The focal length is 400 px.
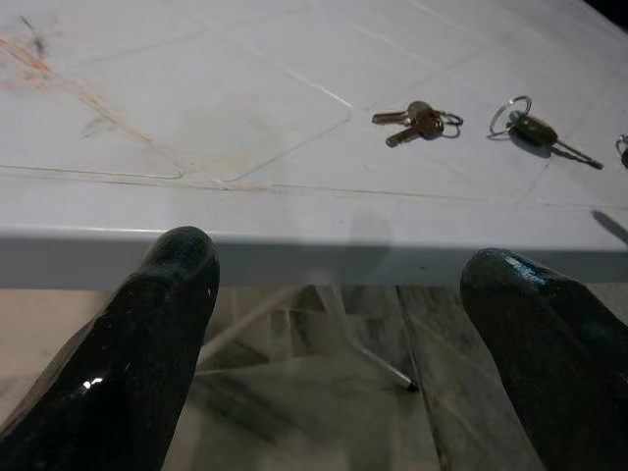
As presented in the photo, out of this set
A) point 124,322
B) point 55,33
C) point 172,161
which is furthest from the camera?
point 55,33

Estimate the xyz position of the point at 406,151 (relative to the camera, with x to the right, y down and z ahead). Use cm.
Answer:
(5.4, -5.4, 25.1)

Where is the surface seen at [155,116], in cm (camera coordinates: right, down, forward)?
(-8.8, -6.5, 21.2)

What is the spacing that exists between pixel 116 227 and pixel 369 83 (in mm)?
206

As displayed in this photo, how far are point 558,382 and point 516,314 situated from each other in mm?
16

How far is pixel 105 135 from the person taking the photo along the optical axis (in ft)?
0.63

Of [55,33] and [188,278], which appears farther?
[55,33]

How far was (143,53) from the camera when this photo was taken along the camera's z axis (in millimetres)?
243

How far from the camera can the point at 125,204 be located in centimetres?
17.3

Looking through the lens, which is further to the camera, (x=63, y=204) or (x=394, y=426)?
(x=394, y=426)

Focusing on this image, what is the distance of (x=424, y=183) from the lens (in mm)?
237

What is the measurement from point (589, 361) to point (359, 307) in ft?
3.16

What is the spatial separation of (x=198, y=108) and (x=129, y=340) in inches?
7.66

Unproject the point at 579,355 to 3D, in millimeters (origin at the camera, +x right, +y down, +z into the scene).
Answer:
(41, 19, 63)

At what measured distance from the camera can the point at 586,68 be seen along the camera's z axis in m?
0.43

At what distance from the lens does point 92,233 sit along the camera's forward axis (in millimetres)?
161

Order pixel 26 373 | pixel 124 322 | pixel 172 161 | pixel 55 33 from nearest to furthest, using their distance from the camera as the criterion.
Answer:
1. pixel 124 322
2. pixel 172 161
3. pixel 55 33
4. pixel 26 373

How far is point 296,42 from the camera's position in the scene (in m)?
0.30

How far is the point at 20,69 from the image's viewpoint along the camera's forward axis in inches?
8.05

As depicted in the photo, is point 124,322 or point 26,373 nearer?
point 124,322

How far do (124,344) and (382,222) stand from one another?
16.5 cm

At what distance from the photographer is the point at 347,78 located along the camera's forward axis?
0.947 ft

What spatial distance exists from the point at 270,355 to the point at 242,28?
0.73 metres
